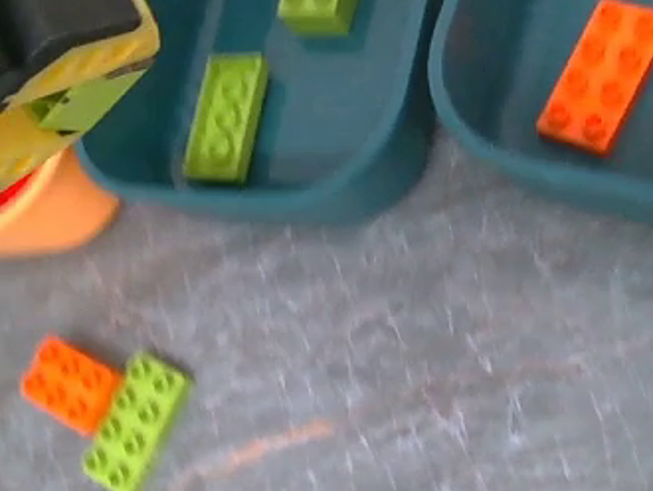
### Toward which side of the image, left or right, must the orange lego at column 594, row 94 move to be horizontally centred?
left

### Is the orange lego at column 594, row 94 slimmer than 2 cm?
no

